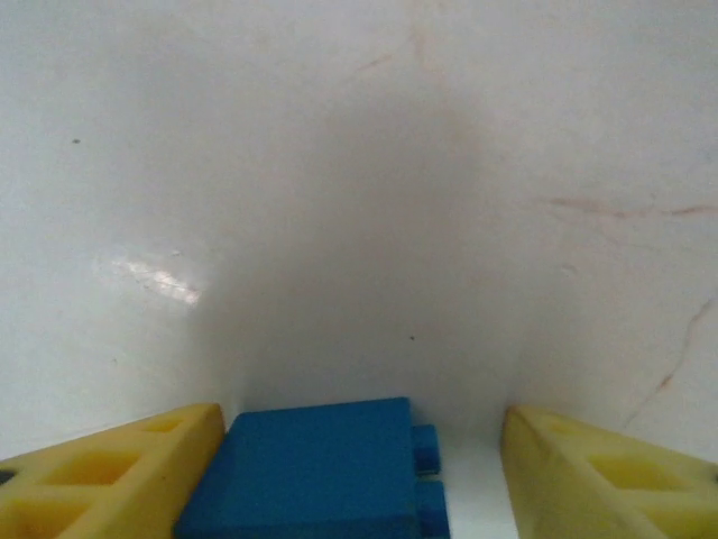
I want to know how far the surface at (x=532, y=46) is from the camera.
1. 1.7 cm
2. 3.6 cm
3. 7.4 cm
3
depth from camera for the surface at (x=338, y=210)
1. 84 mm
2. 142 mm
1
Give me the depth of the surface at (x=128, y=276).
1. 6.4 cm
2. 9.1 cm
2
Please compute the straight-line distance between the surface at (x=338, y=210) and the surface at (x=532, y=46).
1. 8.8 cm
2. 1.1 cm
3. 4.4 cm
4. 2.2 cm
3
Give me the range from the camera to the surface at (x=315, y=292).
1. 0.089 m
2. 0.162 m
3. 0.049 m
1
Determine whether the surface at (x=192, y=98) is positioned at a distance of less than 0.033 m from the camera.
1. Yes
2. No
2
